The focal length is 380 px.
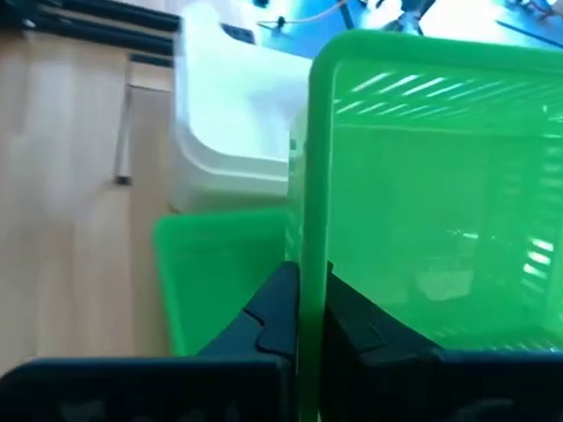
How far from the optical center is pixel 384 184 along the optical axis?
179mm

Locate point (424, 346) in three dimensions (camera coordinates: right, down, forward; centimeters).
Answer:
(2.3, 2.2, 6.2)

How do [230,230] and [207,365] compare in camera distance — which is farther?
[230,230]

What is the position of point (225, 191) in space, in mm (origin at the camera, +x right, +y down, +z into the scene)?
(-40, -14, 268)

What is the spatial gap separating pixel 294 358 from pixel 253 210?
0.224m

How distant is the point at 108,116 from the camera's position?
19.60 inches

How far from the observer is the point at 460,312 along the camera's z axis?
0.197 metres

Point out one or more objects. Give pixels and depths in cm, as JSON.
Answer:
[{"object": "shelf", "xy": [216, 276], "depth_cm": 29.7}]

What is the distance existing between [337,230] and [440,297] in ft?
0.219

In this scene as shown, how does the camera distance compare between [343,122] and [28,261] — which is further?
[28,261]

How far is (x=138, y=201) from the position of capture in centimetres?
46.3

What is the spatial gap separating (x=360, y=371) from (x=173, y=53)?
63.1 cm

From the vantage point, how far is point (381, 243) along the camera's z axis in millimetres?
182

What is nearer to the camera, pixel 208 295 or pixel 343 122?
pixel 343 122

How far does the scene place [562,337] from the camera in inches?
7.89

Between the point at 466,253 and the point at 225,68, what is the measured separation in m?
0.271

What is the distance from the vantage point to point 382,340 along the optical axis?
0.063m

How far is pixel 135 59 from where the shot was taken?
0.563 metres
